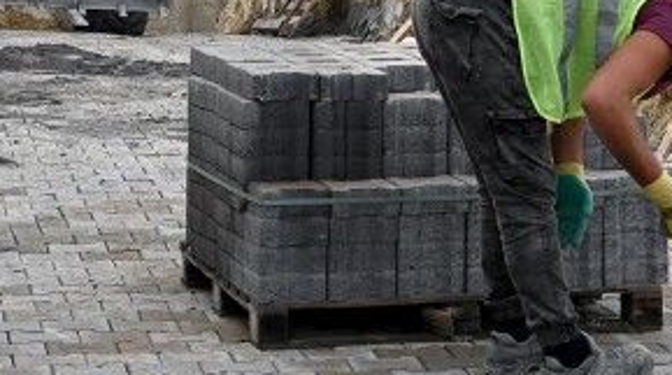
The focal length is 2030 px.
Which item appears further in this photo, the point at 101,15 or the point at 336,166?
the point at 101,15

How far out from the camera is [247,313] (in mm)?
7365

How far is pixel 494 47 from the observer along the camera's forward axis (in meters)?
6.27

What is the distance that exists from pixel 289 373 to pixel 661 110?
6439 mm

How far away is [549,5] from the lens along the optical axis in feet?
20.3

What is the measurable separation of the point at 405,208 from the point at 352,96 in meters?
0.42

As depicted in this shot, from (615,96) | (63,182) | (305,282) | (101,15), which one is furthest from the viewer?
(101,15)

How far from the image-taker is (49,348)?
687 cm

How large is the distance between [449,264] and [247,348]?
2.47ft

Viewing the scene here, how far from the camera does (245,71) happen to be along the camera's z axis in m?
7.01

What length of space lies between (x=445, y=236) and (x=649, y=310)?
848 mm

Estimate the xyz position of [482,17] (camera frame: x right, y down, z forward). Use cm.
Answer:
(45, -52, 627)

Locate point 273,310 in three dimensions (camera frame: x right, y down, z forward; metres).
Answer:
(-0.21, 0.42, 6.90)

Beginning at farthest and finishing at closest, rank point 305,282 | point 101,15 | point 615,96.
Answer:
point 101,15, point 305,282, point 615,96

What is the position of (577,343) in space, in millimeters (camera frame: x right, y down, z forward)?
(737, 476, 6338)

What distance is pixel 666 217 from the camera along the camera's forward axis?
608 cm

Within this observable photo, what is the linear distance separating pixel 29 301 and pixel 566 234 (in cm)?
219

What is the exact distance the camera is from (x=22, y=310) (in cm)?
746

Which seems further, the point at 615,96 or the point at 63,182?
the point at 63,182

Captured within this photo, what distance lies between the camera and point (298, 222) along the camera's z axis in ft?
22.5

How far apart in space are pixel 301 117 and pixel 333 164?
199 millimetres

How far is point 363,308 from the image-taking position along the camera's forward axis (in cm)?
730
